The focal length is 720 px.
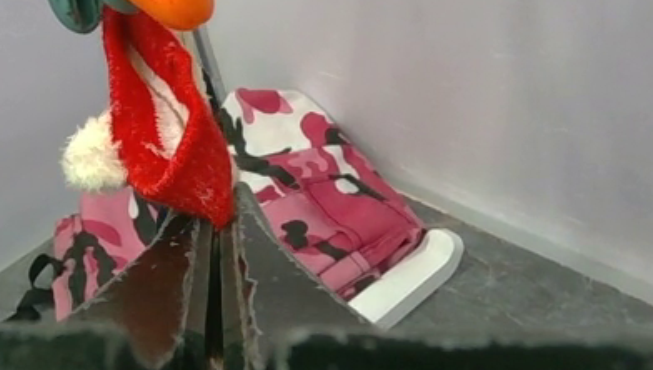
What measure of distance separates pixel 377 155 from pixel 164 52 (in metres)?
0.615

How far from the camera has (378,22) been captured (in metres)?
0.639

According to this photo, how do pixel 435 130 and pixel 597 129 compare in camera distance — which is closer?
pixel 597 129

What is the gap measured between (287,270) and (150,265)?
0.018 metres

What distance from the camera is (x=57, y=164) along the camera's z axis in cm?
80.1

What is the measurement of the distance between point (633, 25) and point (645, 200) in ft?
0.446

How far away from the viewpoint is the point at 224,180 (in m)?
0.123

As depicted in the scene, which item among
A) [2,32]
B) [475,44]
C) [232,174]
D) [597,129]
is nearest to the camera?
[232,174]

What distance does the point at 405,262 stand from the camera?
59.7cm

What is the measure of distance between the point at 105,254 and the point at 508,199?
13.97 inches

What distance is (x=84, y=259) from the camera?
66.2 centimetres

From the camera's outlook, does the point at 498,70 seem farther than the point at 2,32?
No

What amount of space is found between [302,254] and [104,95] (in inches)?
13.95

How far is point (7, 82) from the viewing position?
726 millimetres

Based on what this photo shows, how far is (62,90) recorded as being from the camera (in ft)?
2.537

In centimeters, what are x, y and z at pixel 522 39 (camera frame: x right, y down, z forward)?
(14.1, -10.8, 54.3)

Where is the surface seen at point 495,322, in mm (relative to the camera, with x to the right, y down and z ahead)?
(121, 100, 563)

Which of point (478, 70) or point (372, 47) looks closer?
point (478, 70)

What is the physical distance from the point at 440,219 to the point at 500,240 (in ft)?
0.191

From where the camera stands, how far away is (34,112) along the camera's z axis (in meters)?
0.759

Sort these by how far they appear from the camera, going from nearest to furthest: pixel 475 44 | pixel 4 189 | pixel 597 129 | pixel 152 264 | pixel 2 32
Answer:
pixel 152 264, pixel 597 129, pixel 475 44, pixel 2 32, pixel 4 189

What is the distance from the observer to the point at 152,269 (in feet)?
0.313

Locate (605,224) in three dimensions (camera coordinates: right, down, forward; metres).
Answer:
(0.210, 0.028, 0.588)
